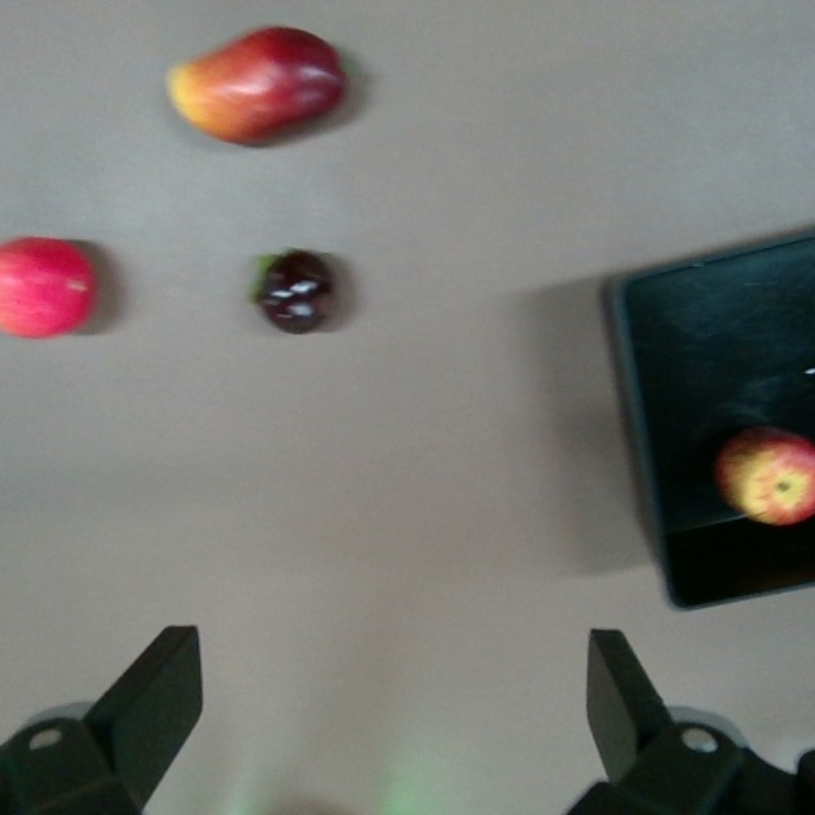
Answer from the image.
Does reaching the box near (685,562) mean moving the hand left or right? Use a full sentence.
Compared with the jaws, the box near (685,562) is off to the right.

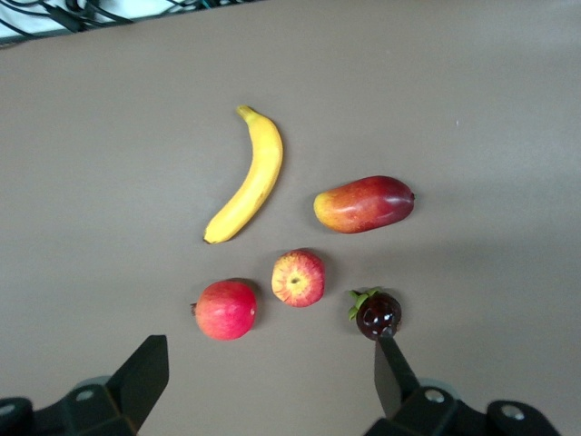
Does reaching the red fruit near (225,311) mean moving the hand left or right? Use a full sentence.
Compared with the jaws, the red fruit near (225,311) is off to the left.

